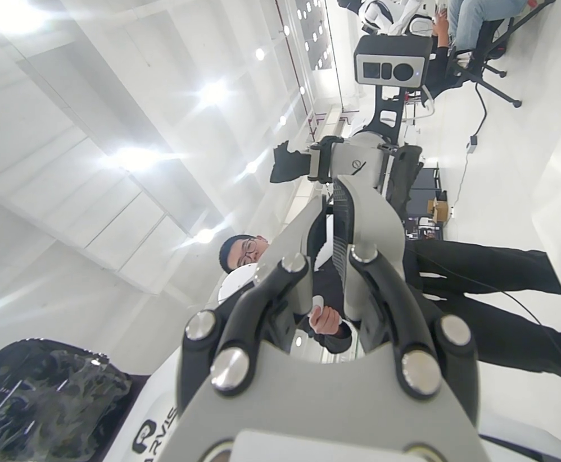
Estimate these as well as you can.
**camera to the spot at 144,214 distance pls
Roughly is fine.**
313 cm

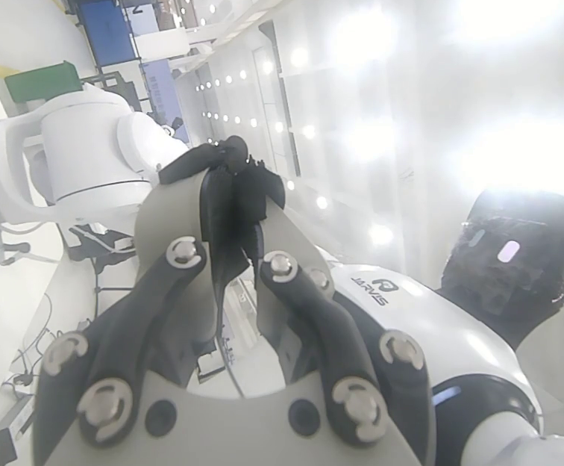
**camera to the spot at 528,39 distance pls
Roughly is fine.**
217 cm

